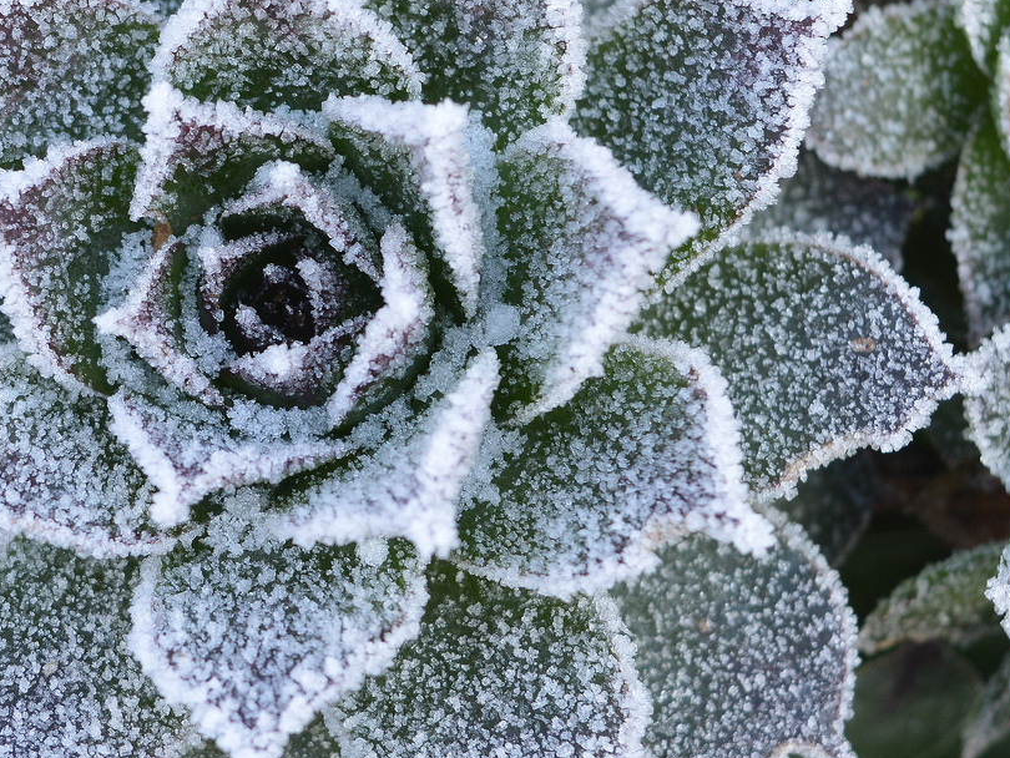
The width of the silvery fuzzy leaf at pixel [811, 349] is 2 cm.
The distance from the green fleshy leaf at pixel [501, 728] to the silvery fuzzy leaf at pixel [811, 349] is 3 cm.
